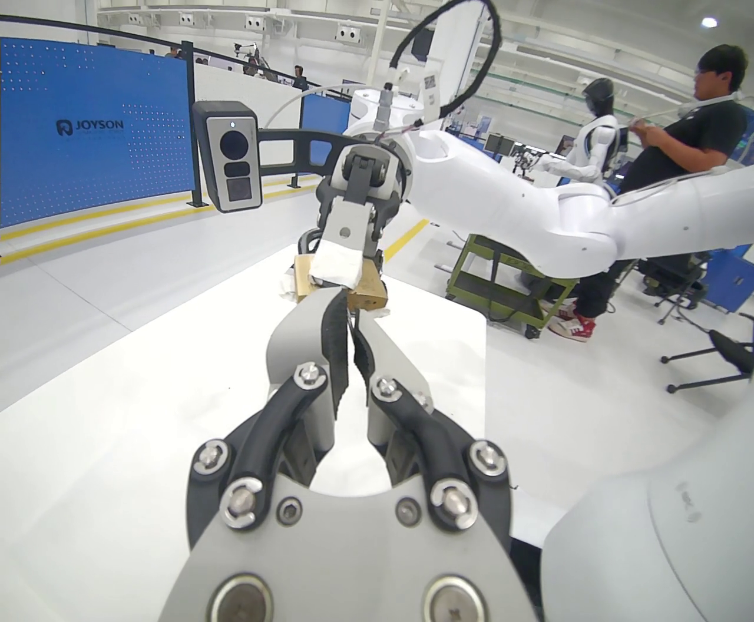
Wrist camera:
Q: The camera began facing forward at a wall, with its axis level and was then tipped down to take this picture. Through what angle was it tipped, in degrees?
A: 33
